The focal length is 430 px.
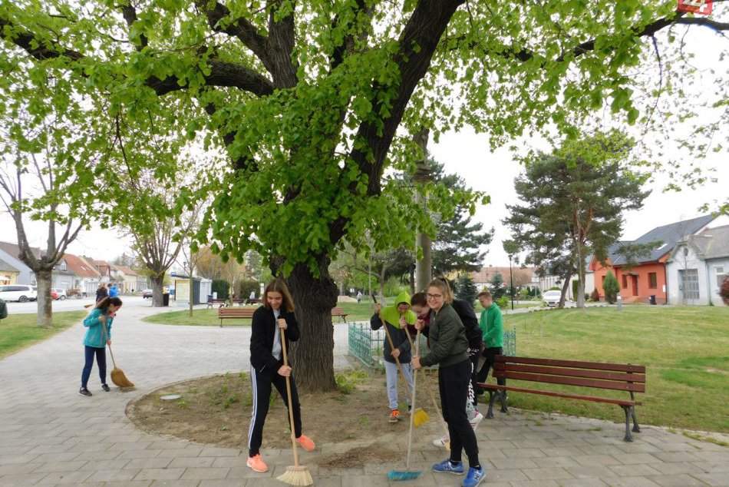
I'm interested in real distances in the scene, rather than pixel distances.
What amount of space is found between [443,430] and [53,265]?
685 inches

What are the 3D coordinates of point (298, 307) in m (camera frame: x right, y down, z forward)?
(-0.97, 0.94, 6.35)

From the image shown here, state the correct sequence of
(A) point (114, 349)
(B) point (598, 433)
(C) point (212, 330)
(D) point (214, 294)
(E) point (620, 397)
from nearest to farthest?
(B) point (598, 433) → (E) point (620, 397) → (A) point (114, 349) → (C) point (212, 330) → (D) point (214, 294)

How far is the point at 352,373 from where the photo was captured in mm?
8141

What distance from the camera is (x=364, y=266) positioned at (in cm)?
2769

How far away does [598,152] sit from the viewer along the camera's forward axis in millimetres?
9586

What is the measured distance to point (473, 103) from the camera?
29.1 ft

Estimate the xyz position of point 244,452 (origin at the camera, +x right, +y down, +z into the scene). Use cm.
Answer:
(-122, 212, 442)

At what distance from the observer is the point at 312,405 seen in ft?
19.3

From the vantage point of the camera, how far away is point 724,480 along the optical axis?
3707 millimetres

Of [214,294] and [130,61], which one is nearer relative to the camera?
[130,61]

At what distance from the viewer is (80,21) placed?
20.3 feet

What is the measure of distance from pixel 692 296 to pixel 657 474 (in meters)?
34.7

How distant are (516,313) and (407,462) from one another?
24233 millimetres

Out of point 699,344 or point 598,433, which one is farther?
point 699,344

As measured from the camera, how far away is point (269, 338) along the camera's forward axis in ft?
14.2

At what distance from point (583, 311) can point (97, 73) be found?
24555mm

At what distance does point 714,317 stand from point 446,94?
657 inches

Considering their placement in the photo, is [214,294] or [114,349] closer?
[114,349]

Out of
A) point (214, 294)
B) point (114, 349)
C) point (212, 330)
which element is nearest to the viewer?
point (114, 349)

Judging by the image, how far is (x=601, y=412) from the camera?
573cm

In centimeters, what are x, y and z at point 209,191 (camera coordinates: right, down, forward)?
(-202, -68, 567)

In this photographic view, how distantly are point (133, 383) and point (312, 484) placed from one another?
17.3ft
